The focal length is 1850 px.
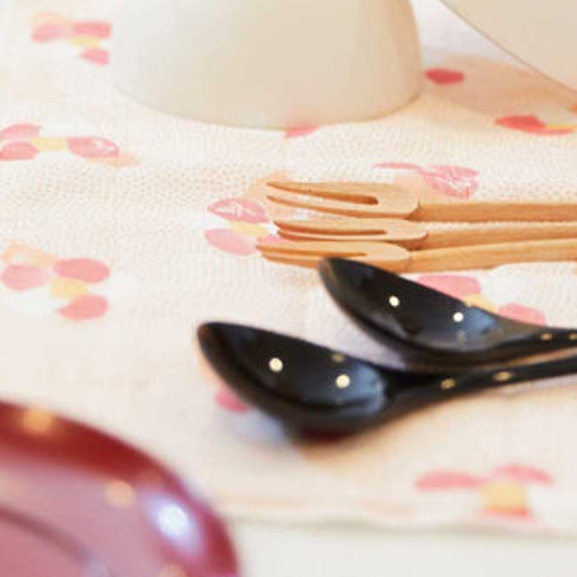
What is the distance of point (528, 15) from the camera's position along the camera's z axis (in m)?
0.82

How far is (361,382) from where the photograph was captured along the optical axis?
0.60 m

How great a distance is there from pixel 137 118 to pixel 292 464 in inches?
11.2

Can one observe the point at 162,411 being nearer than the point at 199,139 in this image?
Yes

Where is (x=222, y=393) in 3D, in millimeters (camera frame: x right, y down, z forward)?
(-21, 34, 611)

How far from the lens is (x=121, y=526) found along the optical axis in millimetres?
467

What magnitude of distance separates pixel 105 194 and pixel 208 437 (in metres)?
0.19

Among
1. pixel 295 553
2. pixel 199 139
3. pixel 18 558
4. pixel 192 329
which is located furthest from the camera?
pixel 199 139

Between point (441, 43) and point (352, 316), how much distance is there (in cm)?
34

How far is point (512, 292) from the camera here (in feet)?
2.27

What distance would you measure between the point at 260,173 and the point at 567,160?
0.46 ft

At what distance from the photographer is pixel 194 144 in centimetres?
80

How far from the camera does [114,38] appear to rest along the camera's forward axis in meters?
0.85

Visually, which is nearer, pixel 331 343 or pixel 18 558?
pixel 18 558

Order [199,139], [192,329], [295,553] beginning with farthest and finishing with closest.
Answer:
[199,139] → [192,329] → [295,553]

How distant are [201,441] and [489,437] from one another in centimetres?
9

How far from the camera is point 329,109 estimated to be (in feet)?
2.70

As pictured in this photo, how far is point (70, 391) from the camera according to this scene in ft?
2.01

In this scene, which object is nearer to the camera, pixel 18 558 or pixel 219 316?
pixel 18 558

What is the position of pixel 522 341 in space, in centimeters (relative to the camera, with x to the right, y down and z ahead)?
(8, 2, 63)

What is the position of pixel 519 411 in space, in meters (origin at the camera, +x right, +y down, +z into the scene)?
(0.08, 0.04, 0.61)

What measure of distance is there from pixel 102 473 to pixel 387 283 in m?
0.20

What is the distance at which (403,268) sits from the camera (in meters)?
0.70
